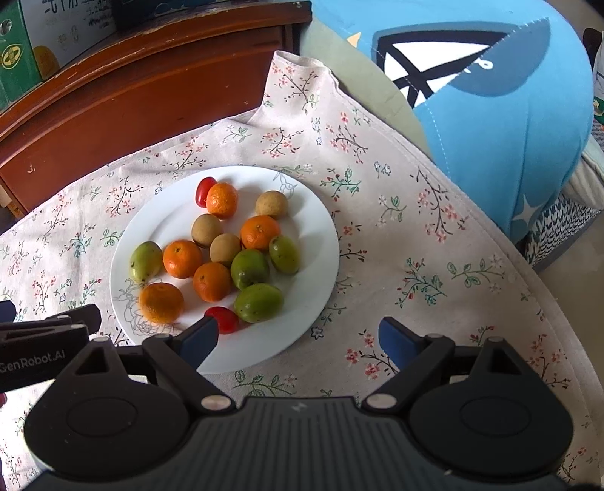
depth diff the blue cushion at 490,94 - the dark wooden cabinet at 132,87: -136 mm
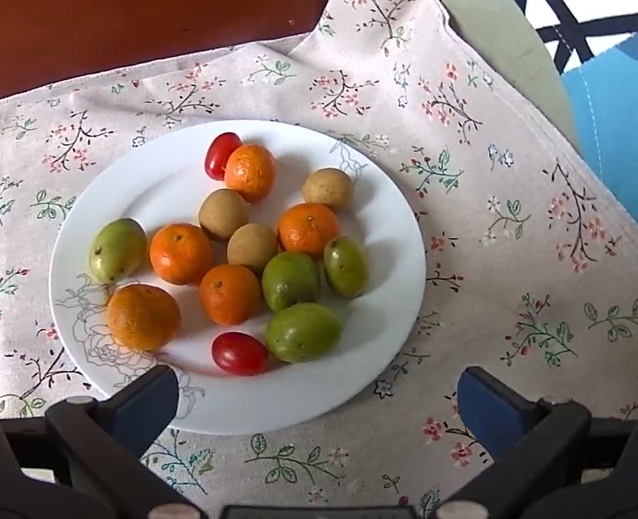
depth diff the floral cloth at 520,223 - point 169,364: 36 mm
